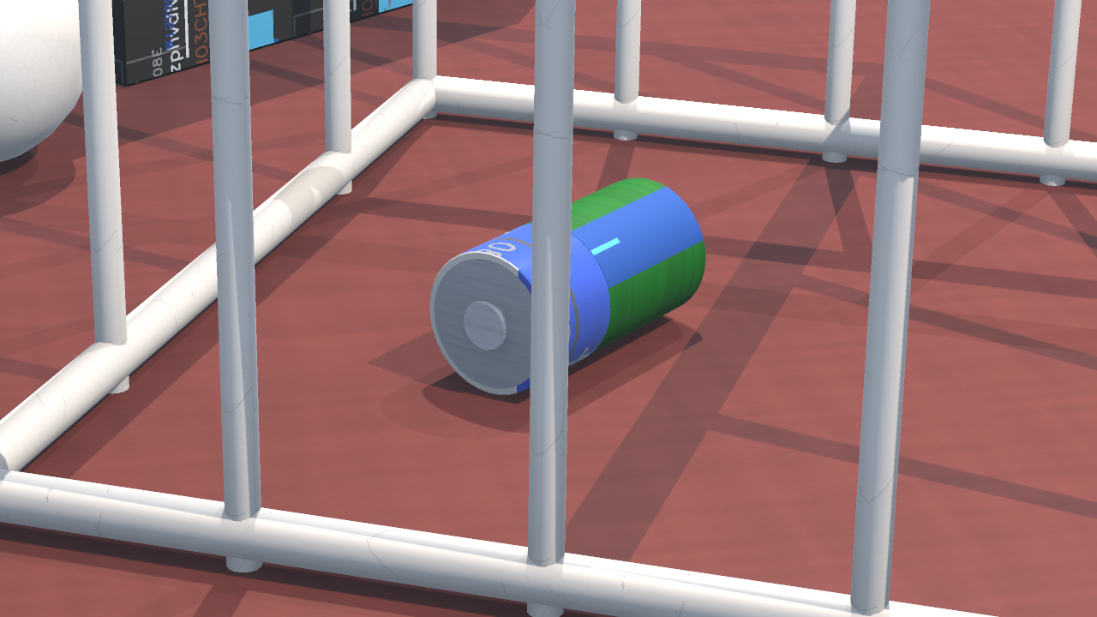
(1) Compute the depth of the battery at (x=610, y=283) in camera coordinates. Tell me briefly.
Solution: From where the picture was taken, the battery at (x=610, y=283) is about 473 mm away.
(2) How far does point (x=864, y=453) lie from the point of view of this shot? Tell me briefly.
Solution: The z-distance from the camera to point (x=864, y=453) is 372 mm.
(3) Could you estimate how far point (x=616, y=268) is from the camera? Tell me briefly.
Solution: Point (x=616, y=268) appears at a camera distance of 475 mm.
